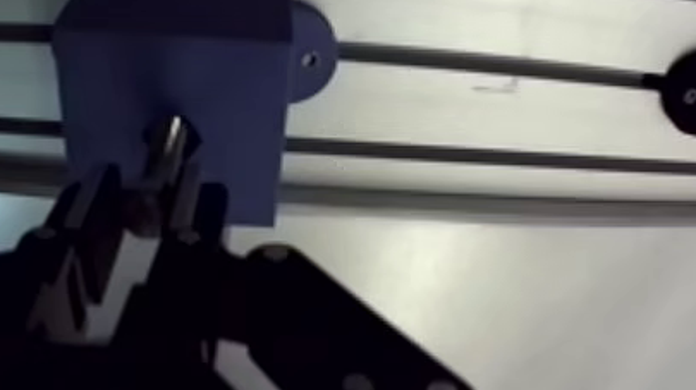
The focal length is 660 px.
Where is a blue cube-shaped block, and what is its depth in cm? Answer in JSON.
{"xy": [174, 28], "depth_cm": 20.1}
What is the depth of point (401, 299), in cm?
34.7
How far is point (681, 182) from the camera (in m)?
0.314
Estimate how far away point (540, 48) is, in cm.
27.1
